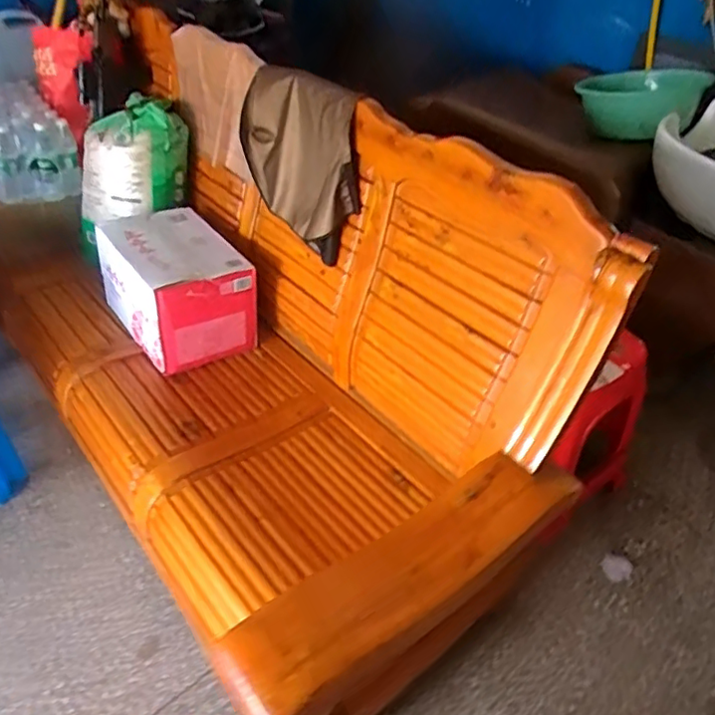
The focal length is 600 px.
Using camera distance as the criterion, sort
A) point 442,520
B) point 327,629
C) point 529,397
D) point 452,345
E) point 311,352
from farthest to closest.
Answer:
1. point 311,352
2. point 452,345
3. point 529,397
4. point 442,520
5. point 327,629

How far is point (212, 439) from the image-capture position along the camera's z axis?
4.400 feet

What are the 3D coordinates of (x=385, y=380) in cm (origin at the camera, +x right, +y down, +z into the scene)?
(6.5, 5.3, 137.1)

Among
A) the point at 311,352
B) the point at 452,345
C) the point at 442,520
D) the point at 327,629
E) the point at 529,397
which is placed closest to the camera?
the point at 327,629

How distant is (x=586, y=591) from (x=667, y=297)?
80.2 cm

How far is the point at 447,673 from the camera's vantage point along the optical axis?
1253 mm

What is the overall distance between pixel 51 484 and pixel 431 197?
4.014 ft

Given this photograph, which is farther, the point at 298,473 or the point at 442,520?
the point at 298,473

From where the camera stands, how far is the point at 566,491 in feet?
3.253

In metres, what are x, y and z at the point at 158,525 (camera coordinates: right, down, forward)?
(-0.402, 0.339, 1.219)

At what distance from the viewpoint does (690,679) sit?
1.259 m

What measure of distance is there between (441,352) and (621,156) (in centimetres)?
83.3

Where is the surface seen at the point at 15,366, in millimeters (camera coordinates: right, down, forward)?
(-1026, 28, 1807)

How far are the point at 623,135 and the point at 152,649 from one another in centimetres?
176.0

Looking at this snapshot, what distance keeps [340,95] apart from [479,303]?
515mm

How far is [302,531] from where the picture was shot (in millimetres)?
1194

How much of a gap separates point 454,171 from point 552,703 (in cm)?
107.1

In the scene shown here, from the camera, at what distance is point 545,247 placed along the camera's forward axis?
1.016 metres

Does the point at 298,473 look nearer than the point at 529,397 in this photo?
No

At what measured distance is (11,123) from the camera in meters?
1.641

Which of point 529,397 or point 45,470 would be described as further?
point 45,470

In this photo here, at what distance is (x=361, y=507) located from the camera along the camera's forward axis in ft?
4.193

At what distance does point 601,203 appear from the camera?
1.537 meters
